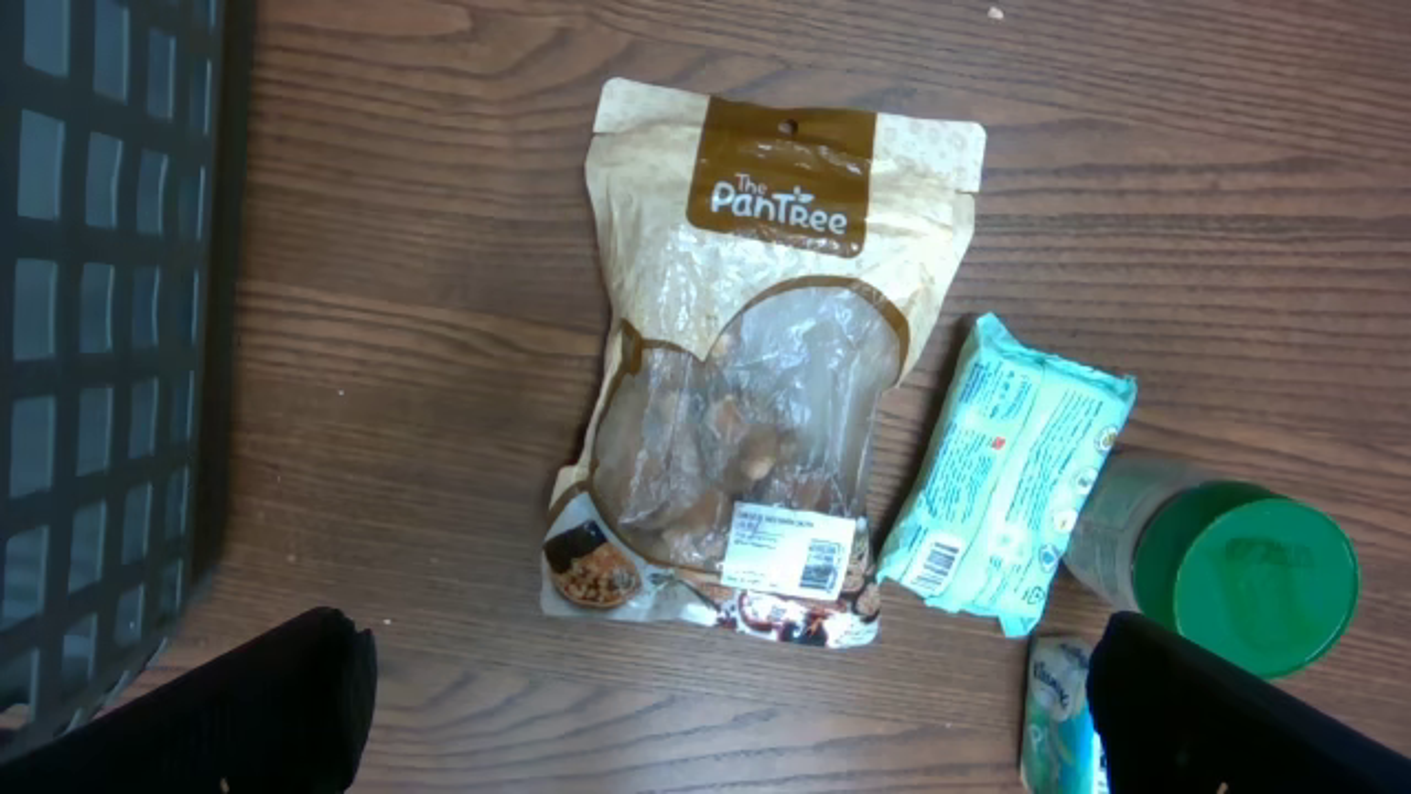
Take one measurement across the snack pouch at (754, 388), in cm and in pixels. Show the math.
Physical span ~ 21.4 cm
Edges: (725, 625), (790, 111)
Span in pixels = sqrt((790 - 725)**2 + (625 - 111)**2) = 518 px
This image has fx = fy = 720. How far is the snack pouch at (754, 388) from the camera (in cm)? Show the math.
Depth = focal length * physical span / span in pixels = 720 * 21.4 / 518 = 29.7 cm
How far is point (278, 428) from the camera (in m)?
0.310
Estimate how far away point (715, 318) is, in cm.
27.8
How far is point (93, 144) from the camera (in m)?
0.198
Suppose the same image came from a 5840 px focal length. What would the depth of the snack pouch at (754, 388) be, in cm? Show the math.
Depth = focal length * physical span / span in pixels = 5840 * 21.4 / 518 = 241.3 cm
